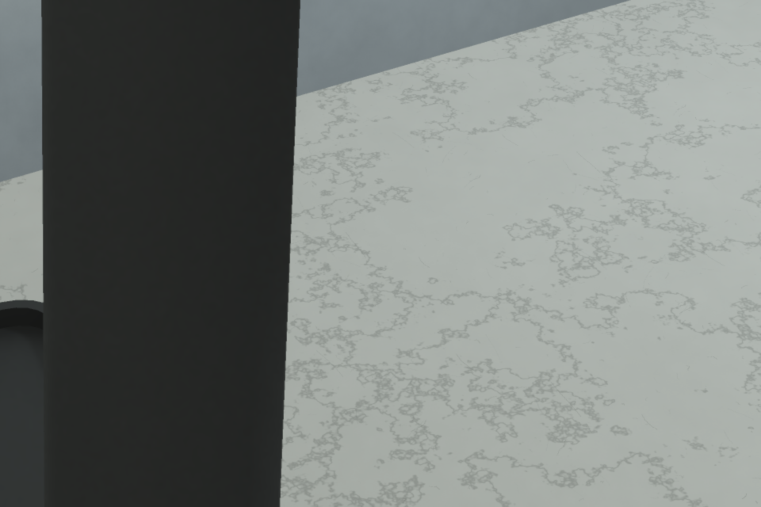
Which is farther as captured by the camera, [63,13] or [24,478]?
[24,478]

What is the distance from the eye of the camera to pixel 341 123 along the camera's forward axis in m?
1.060

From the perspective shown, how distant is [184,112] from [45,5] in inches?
1.64

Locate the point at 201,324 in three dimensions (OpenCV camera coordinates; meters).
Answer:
(-0.039, 0.016, 0.337)

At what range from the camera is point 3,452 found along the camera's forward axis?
2.428 ft

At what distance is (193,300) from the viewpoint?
335 millimetres

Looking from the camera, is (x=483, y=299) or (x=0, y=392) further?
(x=483, y=299)

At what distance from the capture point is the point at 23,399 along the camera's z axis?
0.777m

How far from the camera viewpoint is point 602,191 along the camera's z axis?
0.982 m

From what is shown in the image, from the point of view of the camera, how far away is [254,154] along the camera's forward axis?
334 millimetres

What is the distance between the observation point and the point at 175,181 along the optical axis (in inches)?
12.87

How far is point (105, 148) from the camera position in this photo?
32.6cm

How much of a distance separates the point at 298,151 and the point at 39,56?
10.02 inches

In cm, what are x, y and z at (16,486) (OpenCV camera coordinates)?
(-17.1, 10.9, 71.9)

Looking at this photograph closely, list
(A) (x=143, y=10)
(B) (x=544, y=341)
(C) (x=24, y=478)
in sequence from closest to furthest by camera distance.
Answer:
(A) (x=143, y=10) < (C) (x=24, y=478) < (B) (x=544, y=341)

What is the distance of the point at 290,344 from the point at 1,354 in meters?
0.153

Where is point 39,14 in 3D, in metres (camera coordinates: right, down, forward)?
(-0.254, -0.178, 1.140)

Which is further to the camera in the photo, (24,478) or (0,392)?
(0,392)

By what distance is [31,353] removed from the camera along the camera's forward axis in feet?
2.662

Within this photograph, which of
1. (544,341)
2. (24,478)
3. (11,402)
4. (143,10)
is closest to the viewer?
(143,10)

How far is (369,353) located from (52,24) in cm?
50.8

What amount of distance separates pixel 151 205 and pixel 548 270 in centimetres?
59.0

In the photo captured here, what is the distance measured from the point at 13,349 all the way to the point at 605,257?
34.6cm
